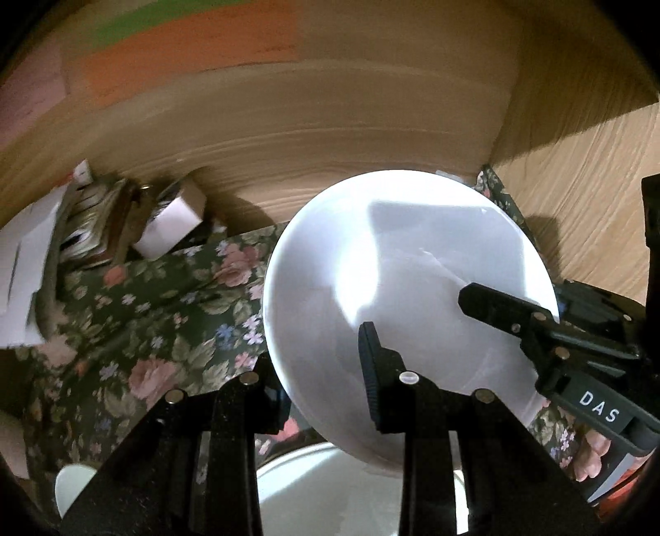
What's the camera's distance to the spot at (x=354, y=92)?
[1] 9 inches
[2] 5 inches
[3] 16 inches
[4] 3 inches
1
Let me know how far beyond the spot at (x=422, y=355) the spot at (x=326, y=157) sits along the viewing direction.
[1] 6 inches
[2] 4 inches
1
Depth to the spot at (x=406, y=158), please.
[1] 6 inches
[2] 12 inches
2
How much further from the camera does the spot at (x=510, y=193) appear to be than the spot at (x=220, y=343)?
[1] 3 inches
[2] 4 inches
2
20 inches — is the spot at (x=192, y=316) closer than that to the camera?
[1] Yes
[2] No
1
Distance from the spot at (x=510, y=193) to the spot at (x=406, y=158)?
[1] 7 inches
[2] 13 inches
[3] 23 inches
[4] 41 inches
1
